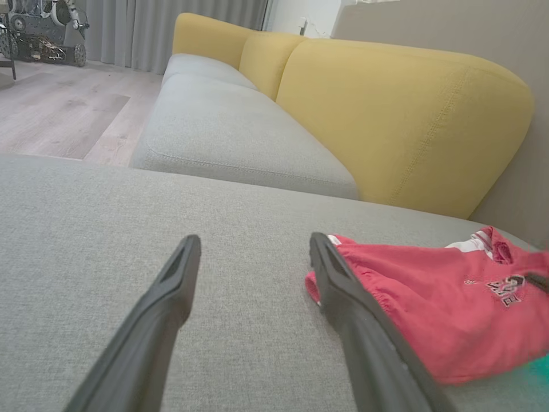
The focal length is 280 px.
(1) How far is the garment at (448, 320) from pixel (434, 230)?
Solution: roughly 29.3 cm
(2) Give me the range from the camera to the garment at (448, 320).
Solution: roughly 22.9 cm
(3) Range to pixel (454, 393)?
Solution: roughly 22.0 cm
